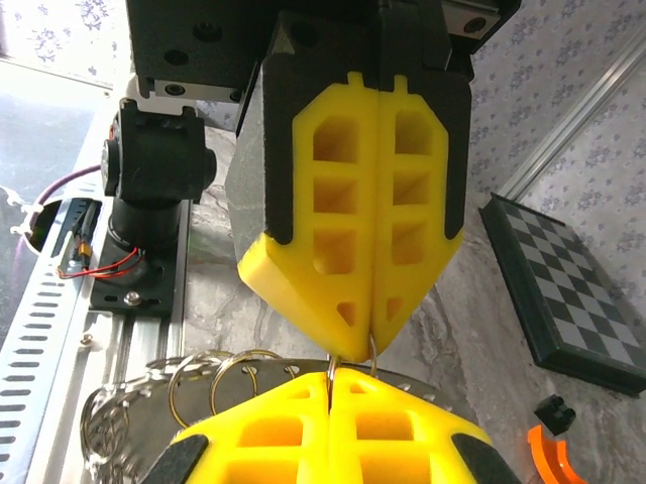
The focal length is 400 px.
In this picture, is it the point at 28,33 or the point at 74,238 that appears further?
the point at 28,33

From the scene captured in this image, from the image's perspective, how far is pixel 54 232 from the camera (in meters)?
0.384

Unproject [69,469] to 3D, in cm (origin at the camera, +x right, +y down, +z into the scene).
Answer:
(-17.1, 15.3, 26.2)

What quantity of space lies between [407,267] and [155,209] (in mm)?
324

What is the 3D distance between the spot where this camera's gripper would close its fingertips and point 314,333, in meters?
0.014

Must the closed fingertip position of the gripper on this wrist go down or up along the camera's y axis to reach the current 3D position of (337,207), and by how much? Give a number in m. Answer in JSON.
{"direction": "up", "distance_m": 0.043}

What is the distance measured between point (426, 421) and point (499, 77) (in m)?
0.793

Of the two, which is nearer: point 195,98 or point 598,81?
point 195,98

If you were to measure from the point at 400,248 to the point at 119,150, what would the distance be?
29.1 centimetres

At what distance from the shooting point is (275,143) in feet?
0.255

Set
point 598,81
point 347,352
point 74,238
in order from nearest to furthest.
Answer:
1. point 347,352
2. point 74,238
3. point 598,81

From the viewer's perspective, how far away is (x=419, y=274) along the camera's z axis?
0.094 metres

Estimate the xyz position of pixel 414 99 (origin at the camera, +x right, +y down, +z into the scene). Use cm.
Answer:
(2.0, -3.2, 8.8)

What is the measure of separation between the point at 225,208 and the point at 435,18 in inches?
17.23

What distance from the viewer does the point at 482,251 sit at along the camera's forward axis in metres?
0.673

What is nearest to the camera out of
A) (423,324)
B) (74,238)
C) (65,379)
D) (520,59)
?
(65,379)

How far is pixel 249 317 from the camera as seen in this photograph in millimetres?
401

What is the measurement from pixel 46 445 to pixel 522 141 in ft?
2.993

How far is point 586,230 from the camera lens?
30.50 inches

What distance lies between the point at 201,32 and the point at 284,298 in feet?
0.210

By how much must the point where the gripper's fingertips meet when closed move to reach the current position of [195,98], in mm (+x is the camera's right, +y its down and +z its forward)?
(-40, -79, 25)

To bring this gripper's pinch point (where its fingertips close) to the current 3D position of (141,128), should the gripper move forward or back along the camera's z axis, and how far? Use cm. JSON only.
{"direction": "forward", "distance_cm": 22.0}

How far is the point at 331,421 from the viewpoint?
6.8 cm

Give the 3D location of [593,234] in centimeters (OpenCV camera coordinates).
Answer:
(52.5, -1.6, 76.4)

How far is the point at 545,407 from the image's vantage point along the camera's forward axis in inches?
17.77

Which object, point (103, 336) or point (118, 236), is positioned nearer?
point (103, 336)

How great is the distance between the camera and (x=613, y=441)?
474mm
